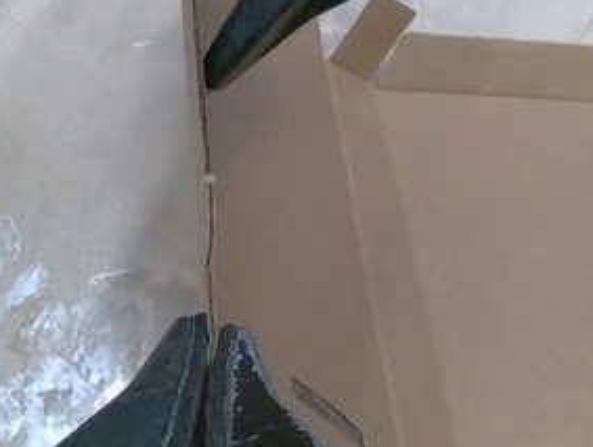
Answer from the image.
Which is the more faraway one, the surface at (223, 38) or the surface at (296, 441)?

The surface at (223, 38)

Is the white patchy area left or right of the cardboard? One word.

left

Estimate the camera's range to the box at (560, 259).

35.4cm

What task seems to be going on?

folding or handling cardboard

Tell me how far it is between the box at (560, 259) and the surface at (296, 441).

28.6cm

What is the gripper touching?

edge of a brown sheet

